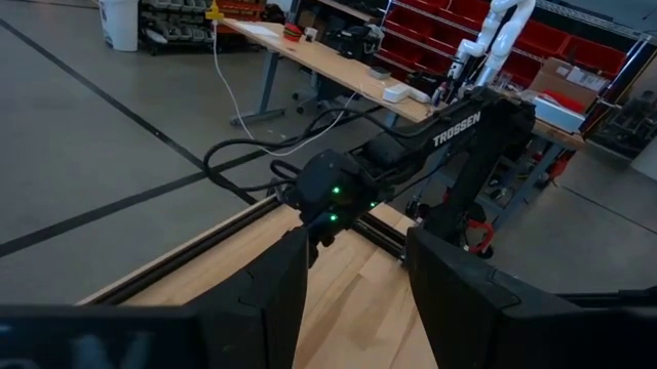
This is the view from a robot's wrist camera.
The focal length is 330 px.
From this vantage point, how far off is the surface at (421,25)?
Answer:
Estimated at 4.99 m.
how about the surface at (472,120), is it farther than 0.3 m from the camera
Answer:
Yes
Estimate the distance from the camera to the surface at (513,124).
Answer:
0.54 m from the camera.
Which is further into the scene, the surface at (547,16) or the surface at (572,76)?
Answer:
I think the surface at (547,16).
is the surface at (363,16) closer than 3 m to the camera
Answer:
No
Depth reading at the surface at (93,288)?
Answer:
Around 1.42 m.
